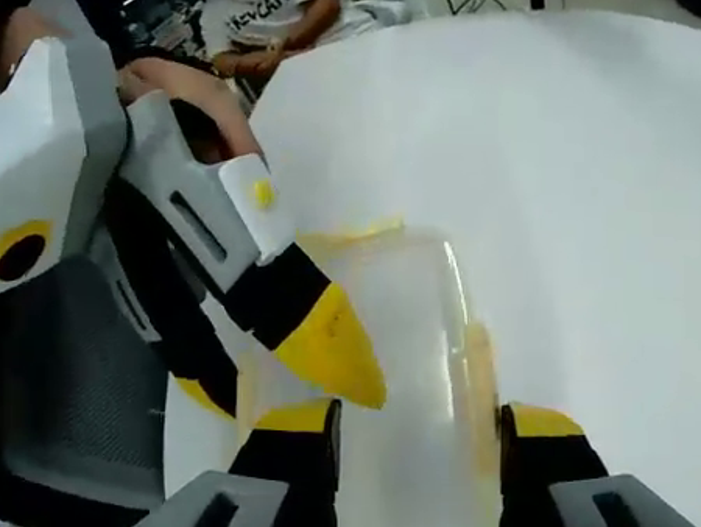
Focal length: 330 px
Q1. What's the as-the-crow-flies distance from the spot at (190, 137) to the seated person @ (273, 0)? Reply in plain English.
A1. About 0.889 m, straight-line.

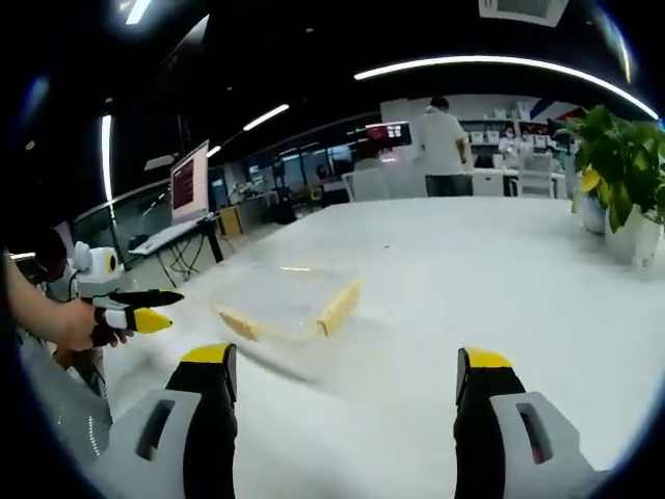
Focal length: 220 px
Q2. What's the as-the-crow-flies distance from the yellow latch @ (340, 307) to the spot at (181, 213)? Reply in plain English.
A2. About 0.803 m, straight-line.

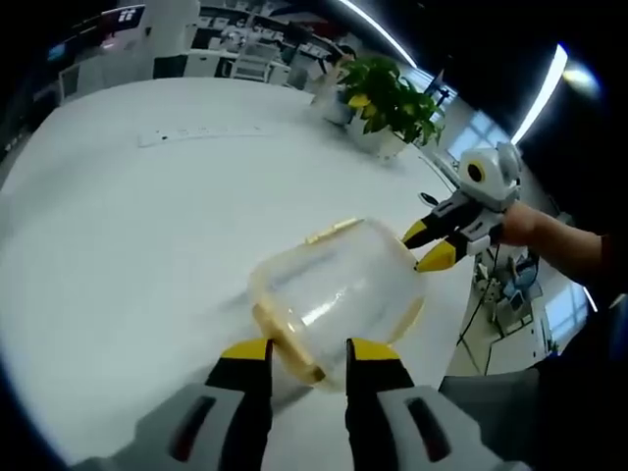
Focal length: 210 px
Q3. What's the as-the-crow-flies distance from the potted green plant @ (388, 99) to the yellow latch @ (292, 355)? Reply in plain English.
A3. About 0.623 m, straight-line.

